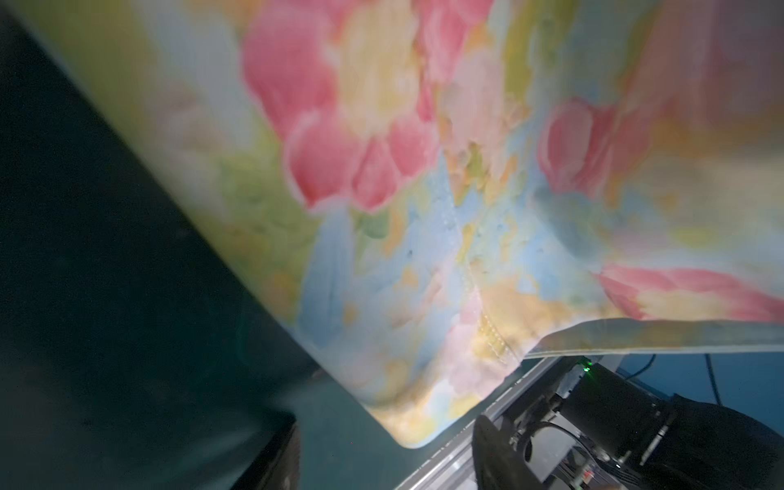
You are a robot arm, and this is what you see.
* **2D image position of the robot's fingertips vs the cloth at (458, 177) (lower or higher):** Lower.
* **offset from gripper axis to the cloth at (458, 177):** Right: 19 mm, up: 72 mm.
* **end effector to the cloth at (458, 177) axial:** 11 mm.
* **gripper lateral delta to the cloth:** Right: 19 mm.
